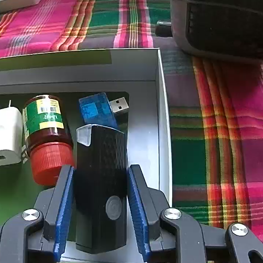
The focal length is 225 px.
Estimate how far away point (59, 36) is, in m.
0.249
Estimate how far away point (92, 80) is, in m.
0.190
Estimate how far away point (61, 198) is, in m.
0.089
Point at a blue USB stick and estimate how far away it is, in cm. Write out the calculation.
Position in the image: (97, 110)
Edges: (82, 118), (111, 110)
Apparent size = sqrt((111 - 82)^2 + (118 - 110)^2) = 30 px
Actual size ≈ 2.0 cm
Depth = focal length * actual size / apparent size = 225 * 2.0 / 30 = 15.0 cm
